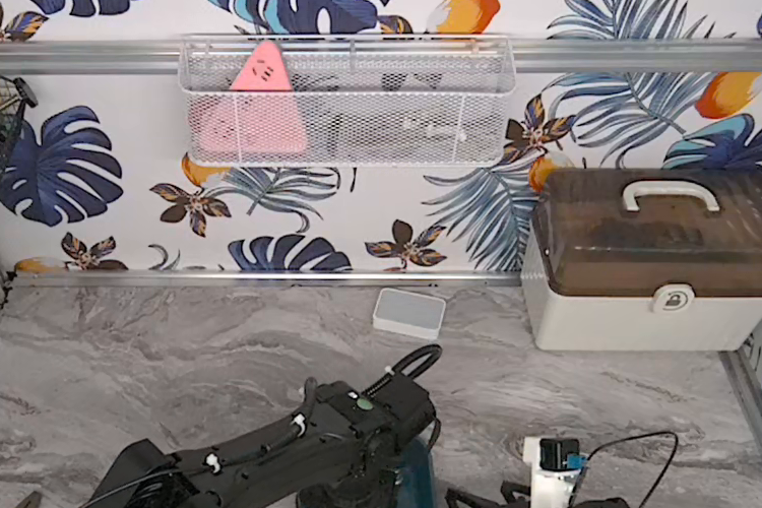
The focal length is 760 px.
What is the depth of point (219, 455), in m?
0.577
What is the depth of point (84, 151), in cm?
108.7
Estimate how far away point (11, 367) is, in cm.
113.8
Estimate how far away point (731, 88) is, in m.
1.008
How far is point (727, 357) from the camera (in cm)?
116.0
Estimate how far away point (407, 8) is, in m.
0.924
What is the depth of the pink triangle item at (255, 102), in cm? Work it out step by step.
Endpoints: (255, 49), (255, 154)
Real size ≈ 12.2 cm
Size in the image = 154 − 49 = 105 px
Depth = focal length × real size / size in the image = 760 × 12.2 / 105 = 88.3 cm
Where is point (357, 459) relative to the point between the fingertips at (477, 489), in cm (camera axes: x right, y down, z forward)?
-14.2, -5.5, -17.1
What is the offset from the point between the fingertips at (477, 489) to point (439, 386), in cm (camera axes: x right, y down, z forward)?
-0.1, -10.6, 26.0
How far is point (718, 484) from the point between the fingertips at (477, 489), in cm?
38.9
